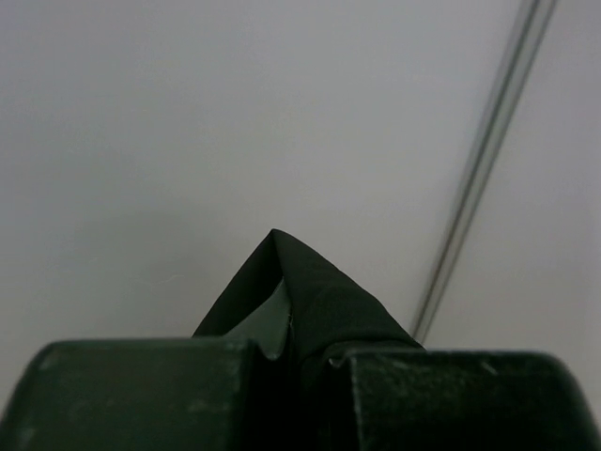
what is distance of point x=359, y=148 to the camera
Estimated at 377 mm.

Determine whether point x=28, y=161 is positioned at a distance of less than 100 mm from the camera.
Nope.

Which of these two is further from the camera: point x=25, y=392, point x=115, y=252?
I'd go with point x=115, y=252.

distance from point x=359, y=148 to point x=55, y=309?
296 mm or so.

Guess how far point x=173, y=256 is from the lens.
Around 298 mm.

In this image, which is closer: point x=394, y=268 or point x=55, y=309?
Point x=55, y=309 is closer to the camera.

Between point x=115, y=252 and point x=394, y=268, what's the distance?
I get 408 mm.

